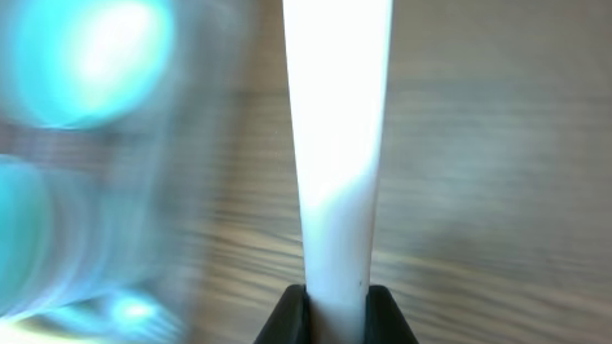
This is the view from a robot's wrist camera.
<question>Looking at this photo, is the surface at (x=154, y=329) farther from the camera than the surface at (x=538, y=185)?</question>
<answer>Yep</answer>
<question>depth check: the surface at (x=289, y=278) beyond the surface at (x=554, y=153)?</question>
<answer>Yep</answer>
<question>the camera and the surface at (x=550, y=303) less than 110 millimeters apart?</question>
<answer>Nope</answer>
<question>Is the surface at (x=393, y=276) more than 100 millimeters from where the picture was taken?</question>
<answer>Yep</answer>
<question>Distance from the surface at (x=538, y=185) to the surface at (x=554, y=153) in millimeters? A rough figure will do.</question>
<answer>22 millimeters</answer>
<question>Let me know the depth of the surface at (x=572, y=84). [millimeters] A rough figure will do.</question>
<answer>245 millimeters</answer>
<question>I'm wondering how far the surface at (x=154, y=329) is from the surface at (x=289, y=278). [millimeters] A rough figure will do.</question>
<answer>99 millimeters</answer>
